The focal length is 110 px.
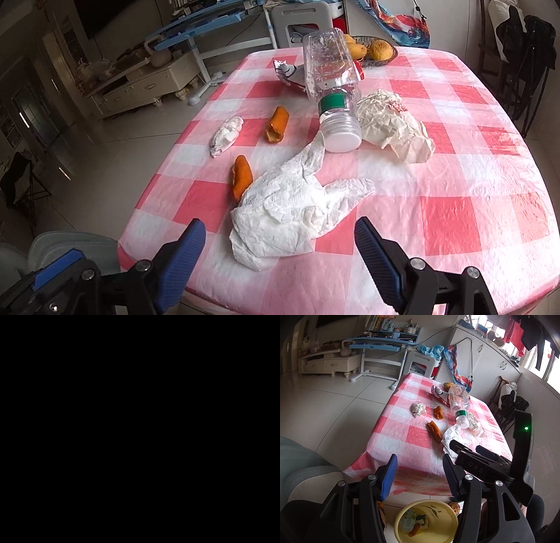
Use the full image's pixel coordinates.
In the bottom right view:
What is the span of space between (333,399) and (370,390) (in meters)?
0.432

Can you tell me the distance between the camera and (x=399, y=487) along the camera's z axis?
0.315 meters

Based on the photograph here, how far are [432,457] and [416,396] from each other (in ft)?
0.763

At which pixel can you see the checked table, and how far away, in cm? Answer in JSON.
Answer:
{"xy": [402, 441], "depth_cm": 22.3}

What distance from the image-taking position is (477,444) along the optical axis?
11.56 inches

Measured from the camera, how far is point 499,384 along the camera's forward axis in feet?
3.734

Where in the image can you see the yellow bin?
(448, 525)

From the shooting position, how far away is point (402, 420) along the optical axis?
26.6cm

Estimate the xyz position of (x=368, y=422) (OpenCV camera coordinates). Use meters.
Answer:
(-0.393, -0.052, 0.772)

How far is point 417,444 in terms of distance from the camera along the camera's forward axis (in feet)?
0.754

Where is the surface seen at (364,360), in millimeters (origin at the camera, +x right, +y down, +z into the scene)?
(-754, -940, 1114)

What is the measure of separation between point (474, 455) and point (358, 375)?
1564 millimetres

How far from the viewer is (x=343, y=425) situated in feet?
2.205

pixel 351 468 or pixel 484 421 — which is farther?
pixel 484 421

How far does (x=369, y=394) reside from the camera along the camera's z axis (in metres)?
1.010

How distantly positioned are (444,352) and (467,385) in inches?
20.10

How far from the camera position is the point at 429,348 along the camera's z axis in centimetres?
98.4

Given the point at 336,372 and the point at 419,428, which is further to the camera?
the point at 336,372

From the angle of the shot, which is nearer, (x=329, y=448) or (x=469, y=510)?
(x=469, y=510)
